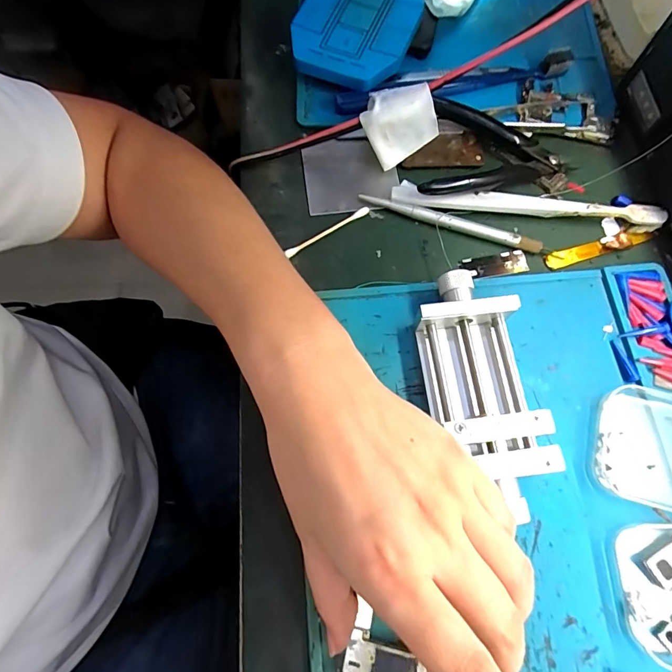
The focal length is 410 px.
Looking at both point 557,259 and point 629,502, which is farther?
point 557,259

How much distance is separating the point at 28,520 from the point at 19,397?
0.08 meters

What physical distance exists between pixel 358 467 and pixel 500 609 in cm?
7.7

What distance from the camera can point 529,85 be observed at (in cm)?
30.9

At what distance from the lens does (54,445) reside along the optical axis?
292 millimetres

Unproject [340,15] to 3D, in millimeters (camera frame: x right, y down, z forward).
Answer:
(4, -231, 298)

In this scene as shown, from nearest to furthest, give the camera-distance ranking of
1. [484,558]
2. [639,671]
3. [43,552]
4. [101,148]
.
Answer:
[484,558]
[639,671]
[101,148]
[43,552]

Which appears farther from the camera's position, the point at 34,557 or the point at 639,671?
the point at 34,557

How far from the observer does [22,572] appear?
0.27 metres

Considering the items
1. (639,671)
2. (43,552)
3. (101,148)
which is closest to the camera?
(639,671)

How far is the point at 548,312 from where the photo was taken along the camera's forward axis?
262mm

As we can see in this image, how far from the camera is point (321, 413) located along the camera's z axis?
173 mm

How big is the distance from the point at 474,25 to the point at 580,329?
10.69 inches

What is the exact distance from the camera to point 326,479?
0.544ft

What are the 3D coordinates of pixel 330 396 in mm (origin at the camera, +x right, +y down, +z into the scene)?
(-2, 26, 176)

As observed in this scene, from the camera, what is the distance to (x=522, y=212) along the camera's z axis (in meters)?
0.28

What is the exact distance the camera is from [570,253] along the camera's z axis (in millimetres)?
274

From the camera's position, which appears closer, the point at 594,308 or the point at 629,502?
the point at 629,502

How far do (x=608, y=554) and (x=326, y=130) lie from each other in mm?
305

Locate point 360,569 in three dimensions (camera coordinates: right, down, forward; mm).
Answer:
(9, 87, 153)

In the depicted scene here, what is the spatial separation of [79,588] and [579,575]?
332 millimetres

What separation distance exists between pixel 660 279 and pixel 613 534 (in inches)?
6.38

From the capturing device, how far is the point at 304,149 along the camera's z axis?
29.4cm
